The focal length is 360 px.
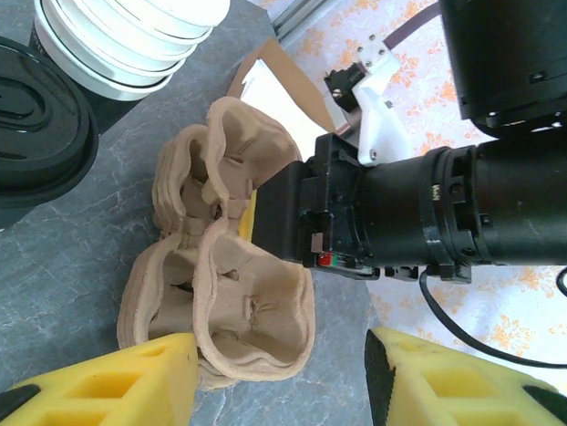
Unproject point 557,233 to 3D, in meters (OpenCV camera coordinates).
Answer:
(0.100, 0.008, 0.131)

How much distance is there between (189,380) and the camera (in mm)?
84

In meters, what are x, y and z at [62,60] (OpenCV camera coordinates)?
(-0.132, -0.091, 0.210)

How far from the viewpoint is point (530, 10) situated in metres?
0.120

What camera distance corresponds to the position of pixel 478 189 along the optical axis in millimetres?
147

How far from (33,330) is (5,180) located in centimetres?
13.3

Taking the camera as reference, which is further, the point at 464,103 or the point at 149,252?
the point at 149,252

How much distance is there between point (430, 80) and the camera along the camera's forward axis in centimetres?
54.6

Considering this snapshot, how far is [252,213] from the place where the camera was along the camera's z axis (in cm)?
23.1

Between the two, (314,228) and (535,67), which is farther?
(314,228)

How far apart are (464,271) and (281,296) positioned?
14.5 cm

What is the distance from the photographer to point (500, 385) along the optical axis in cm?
6.3

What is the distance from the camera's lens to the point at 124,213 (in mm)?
314

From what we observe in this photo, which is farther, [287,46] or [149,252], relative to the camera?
[287,46]

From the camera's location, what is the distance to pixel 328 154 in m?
0.176

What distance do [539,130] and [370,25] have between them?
0.535m

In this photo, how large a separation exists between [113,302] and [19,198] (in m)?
0.142

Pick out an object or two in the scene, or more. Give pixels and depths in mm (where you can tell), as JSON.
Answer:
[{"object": "pulp cup carrier", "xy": [219, 296]}, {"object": "takeout coffee", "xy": [30, 114], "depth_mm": 165}, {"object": "grey table", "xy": [72, 261], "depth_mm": 269}]
